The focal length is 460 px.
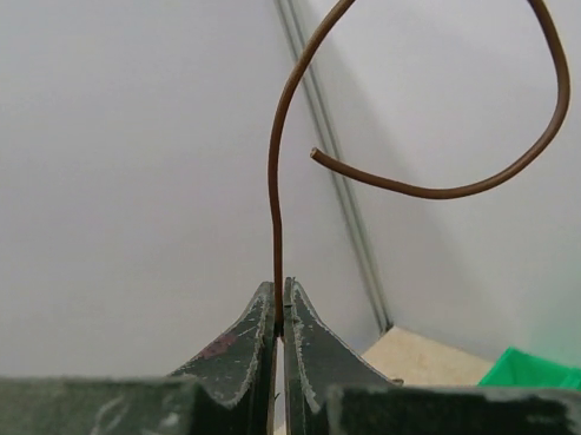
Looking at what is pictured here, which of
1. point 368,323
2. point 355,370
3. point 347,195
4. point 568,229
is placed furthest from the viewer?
point 368,323

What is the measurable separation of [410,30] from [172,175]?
0.466 m

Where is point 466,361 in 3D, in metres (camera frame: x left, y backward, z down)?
(-0.364, -0.944, 0.298)

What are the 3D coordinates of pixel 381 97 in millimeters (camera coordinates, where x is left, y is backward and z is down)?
(-167, -855, -222)

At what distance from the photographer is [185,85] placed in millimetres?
813

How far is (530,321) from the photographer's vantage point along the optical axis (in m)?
0.815

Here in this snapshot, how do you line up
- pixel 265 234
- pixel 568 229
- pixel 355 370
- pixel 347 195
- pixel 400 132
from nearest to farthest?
pixel 355 370, pixel 568 229, pixel 400 132, pixel 265 234, pixel 347 195

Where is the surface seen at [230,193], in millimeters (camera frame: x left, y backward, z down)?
(115, -886, -45)

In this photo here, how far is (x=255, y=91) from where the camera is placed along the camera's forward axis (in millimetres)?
894

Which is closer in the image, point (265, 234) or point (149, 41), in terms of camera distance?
point (149, 41)

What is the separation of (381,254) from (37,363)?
0.714m

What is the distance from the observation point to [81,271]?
29.19 inches

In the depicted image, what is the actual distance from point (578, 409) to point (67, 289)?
800 mm

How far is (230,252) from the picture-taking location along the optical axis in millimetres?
898

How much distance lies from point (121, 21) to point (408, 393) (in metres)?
0.827

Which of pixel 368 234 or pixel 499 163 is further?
pixel 368 234

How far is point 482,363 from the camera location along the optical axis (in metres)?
0.922

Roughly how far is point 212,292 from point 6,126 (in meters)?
0.438

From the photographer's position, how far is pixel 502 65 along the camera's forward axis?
654mm

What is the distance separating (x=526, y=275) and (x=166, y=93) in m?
0.689

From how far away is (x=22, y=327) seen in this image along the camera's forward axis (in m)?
0.699

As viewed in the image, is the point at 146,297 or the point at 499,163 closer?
the point at 499,163

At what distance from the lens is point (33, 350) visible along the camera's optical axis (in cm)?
71.1
